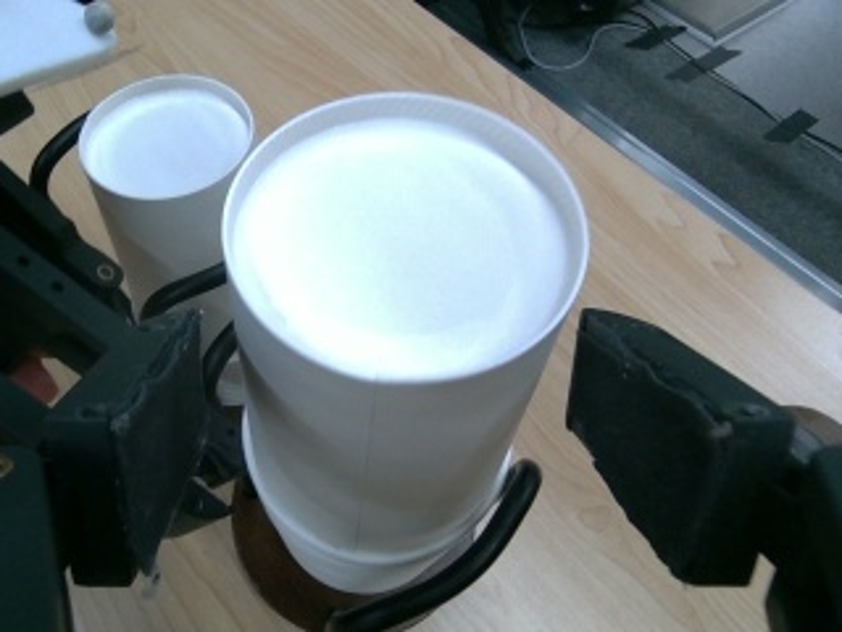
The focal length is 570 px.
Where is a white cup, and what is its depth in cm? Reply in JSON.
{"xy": [406, 243], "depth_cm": 10.4}
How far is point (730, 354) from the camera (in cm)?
30.0
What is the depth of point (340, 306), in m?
0.10
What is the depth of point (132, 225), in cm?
17.6
